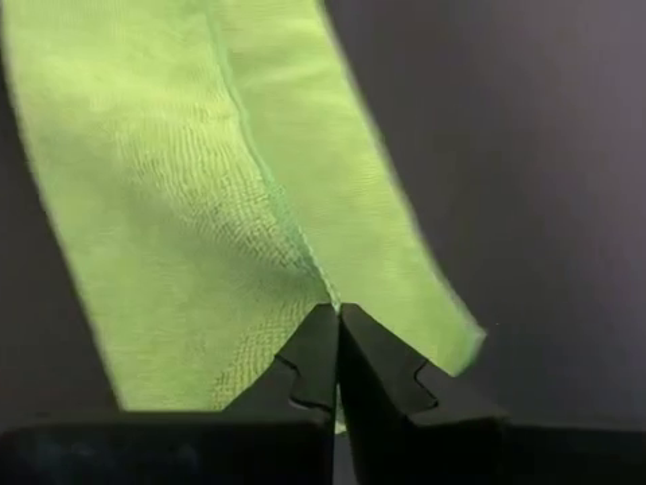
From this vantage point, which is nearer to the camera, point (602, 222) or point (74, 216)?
point (74, 216)

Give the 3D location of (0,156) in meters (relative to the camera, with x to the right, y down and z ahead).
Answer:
(-0.167, -0.044, 0.216)

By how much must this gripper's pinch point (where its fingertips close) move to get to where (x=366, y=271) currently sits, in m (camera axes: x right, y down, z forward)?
(0.017, -0.004, 0.116)

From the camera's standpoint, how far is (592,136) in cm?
28.4

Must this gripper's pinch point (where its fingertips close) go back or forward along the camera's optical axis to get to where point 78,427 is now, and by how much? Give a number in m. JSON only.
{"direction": "back", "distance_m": 0.076}

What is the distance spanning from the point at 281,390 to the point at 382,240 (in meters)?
0.17

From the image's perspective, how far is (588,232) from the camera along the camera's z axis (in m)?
0.26

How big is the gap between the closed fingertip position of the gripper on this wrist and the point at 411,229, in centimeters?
13.8

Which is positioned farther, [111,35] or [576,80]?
[576,80]

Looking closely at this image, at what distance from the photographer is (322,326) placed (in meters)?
0.09

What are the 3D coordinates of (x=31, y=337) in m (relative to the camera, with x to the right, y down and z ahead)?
(-0.133, 0.043, 0.191)

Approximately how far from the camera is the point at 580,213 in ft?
0.86

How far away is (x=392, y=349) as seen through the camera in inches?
3.11

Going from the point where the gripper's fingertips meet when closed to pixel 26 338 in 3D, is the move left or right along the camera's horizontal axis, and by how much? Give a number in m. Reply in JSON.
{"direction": "left", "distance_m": 0.140}

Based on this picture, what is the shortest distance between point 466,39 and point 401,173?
0.12 meters

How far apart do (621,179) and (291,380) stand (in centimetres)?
28.8

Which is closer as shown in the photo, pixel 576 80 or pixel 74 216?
pixel 74 216

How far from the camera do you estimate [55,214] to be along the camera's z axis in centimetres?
20.8

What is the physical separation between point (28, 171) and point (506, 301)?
0.849 feet

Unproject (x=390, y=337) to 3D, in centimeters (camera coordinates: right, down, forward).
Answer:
(1.3, 1.8, 8.5)

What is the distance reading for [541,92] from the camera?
0.29 m

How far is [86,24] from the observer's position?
22.7cm

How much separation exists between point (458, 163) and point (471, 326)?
0.10 metres

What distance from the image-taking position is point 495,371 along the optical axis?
8.72 inches

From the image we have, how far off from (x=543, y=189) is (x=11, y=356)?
0.29 m
